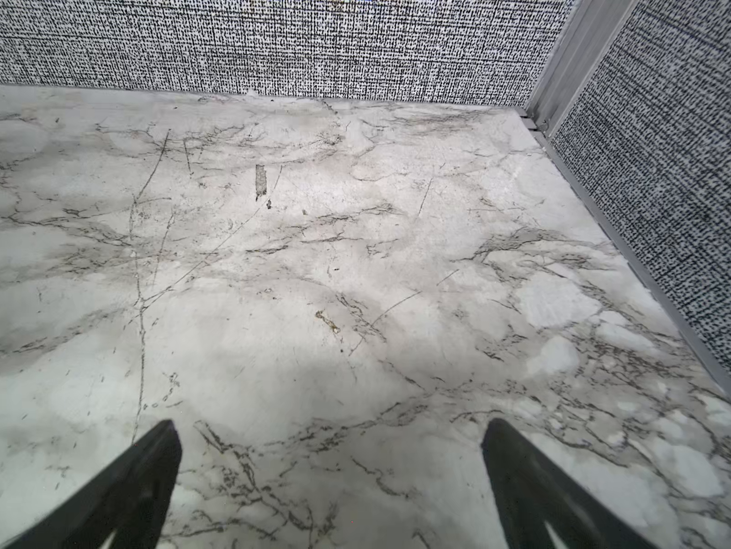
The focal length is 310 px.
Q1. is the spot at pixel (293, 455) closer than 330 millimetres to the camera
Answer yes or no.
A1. Yes

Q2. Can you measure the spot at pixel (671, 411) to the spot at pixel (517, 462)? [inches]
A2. 7.1 inches

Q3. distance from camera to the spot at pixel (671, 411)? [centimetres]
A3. 19.7 centimetres

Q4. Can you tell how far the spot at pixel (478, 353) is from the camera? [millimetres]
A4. 199 millimetres

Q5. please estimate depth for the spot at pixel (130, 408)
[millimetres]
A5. 149 millimetres

